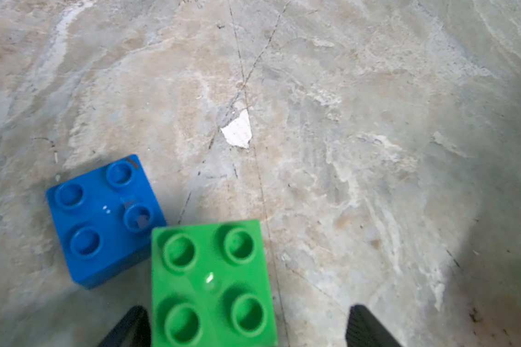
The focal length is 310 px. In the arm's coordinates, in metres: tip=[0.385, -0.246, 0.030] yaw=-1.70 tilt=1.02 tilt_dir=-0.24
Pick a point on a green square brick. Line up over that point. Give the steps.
Green square brick: pixel (212, 296)
Where the gripper would land: (248, 313)
Error right in the image ≈ -0.012 m
Error up in the image ≈ 0.002 m
Image right, in the arm's axes = (cos(yaw), sin(yaw)) = (cos(-1.70), sin(-1.70)) = (-0.129, -0.992)
Image up, in the arm's axes = (-sin(yaw), cos(yaw)) = (0.992, -0.129)
Move = error right * image right + error up * image up = -0.012 * (-0.129, -0.992) + 0.002 * (0.992, -0.129) = (0.004, 0.012) m
Target = tip + move = (0.385, -0.246) + (0.004, 0.012) = (0.389, -0.234) m
Length of the move = sqrt(0.004^2 + 0.012^2) = 0.013 m
Lined up to begin with (within 0.02 m)? 0.013 < 0.02, so yes
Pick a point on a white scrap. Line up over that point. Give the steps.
White scrap: pixel (237, 131)
Where the gripper would land: (248, 313)
Error right in the image ≈ -0.002 m
Error up in the image ≈ 0.076 m
Image right, in the arm's axes = (cos(yaw), sin(yaw)) = (cos(-1.70), sin(-1.70)) = (-0.129, -0.992)
Image up, in the arm's axes = (-sin(yaw), cos(yaw)) = (0.992, -0.129)
Move = error right * image right + error up * image up = -0.002 * (-0.129, -0.992) + 0.076 * (0.992, -0.129) = (0.076, -0.008) m
Target = tip + move = (0.385, -0.246) + (0.076, -0.008) = (0.461, -0.254) m
Length of the move = sqrt(0.076^2 + (-0.008)^2) = 0.076 m
Lined up to begin with (within 0.02 m)? 0.076 >= 0.02, so no
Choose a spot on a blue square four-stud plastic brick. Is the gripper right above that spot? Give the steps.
Blue square four-stud plastic brick: pixel (108, 215)
Where the gripper would land: (248, 313)
Error right in the image ≈ -0.048 m
Error up in the image ≈ 0.027 m
Image right, in the arm's axes = (cos(yaw), sin(yaw)) = (cos(-1.70), sin(-1.70)) = (-0.129, -0.992)
Image up, in the arm's axes = (-sin(yaw), cos(yaw)) = (0.992, -0.129)
Move = error right * image right + error up * image up = -0.048 * (-0.129, -0.992) + 0.027 * (0.992, -0.129) = (0.033, 0.044) m
Target = tip + move = (0.385, -0.246) + (0.033, 0.044) = (0.418, -0.202) m
Length of the move = sqrt(0.033^2 + 0.044^2) = 0.055 m
Lined up (within 0.02 m)? 0.055 >= 0.02, so no
